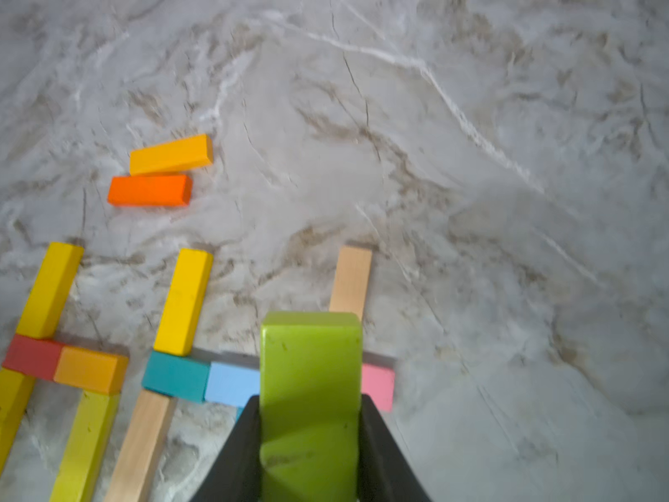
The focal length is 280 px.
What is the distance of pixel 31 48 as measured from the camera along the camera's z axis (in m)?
0.37

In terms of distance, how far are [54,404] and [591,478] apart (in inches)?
17.84

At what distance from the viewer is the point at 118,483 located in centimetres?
21.5

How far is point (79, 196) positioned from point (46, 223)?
0.05 m

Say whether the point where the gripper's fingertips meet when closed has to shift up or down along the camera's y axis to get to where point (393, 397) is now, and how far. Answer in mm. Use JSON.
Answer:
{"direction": "down", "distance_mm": 62}

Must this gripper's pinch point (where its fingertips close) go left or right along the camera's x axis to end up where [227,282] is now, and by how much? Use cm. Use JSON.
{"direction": "left", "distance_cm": 9.8}

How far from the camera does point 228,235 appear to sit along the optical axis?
282mm

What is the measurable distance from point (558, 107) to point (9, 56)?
0.71m

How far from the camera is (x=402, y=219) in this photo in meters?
0.28

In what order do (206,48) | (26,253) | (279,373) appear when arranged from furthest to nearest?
(206,48) → (26,253) → (279,373)

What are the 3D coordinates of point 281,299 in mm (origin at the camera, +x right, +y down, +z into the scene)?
(-52, 42, 263)

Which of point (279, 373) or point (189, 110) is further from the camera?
point (189, 110)

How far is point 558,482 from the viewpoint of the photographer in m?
0.22

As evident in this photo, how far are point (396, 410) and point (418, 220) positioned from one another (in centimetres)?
15.7

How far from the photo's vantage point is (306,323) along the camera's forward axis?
85 millimetres

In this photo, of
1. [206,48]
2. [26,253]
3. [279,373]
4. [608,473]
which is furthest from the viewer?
[206,48]

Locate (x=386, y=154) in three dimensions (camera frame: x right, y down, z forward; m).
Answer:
(0.052, -0.093, 0.296)

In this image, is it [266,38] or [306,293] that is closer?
[306,293]

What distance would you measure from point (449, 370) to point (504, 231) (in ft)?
0.42

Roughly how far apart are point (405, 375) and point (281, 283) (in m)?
0.13

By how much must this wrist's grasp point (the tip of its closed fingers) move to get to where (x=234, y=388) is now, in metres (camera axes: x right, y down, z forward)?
(-0.077, 0.058, 0.135)

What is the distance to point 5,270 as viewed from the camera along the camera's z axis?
283 mm

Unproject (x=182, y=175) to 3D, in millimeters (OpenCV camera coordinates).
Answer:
(-164, -76, 286)

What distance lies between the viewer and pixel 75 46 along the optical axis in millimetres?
364

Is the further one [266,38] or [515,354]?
[266,38]

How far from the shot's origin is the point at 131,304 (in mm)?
267

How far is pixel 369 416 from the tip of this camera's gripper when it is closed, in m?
0.02
